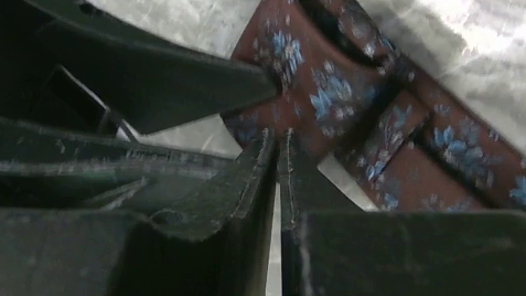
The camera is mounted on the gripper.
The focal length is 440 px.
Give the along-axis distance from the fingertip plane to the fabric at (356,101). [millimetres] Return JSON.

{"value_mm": 12}

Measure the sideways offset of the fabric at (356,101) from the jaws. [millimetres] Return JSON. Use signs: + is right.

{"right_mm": 28}

